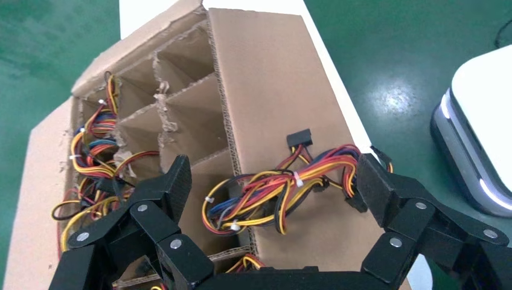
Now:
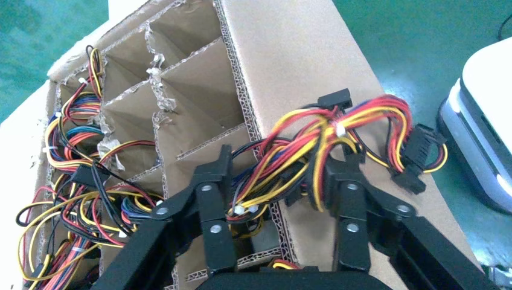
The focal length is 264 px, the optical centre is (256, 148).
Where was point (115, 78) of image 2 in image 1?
[128, 97]
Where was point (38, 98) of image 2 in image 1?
[64, 111]
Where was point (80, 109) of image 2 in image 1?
[99, 124]
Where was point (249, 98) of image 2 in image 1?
[232, 129]
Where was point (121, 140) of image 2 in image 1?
[133, 151]
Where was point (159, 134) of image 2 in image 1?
[163, 152]
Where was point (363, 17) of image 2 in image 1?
[365, 19]
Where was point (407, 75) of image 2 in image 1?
[405, 79]
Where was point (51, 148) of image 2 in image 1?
[76, 156]
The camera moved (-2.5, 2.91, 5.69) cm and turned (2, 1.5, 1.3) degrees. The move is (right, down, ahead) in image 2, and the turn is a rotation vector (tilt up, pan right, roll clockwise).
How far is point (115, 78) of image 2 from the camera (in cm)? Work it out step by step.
Match in image 1: (128, 97)
Lens distortion: small
Without the rotation = (128, 97) rotated by (-2, -1.5, -1.3) degrees = (119, 109)
Disparity in y = 109 - 78 = 31 px
Pixels from centre = 109 - 148 = -39 px
Depth = (focal length * move down - pixels from centre * move ahead) / disparity = (264 * 2.91 - (-39) * 5.69) / 31 = (768.24 - (-221.91)) / 31 = 990.15 / 31 = 31.9 cm
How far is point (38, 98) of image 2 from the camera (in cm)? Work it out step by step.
Match in image 1: (64, 111)
Lens distortion: small
Without the rotation = (64, 111) rotated by (-2, -1.5, -1.3) degrees = (53, 124)
Disparity in y = 124 - 98 = 26 px
Pixels from centre = 124 - 148 = -24 px
Depth = (focal length * move down - pixels from centre * move ahead) / disparity = (264 * 2.91 - (-24) * 5.69) / 26 = (768.24 - (-136.56)) / 26 = 904.8 / 26 = 34.8 cm
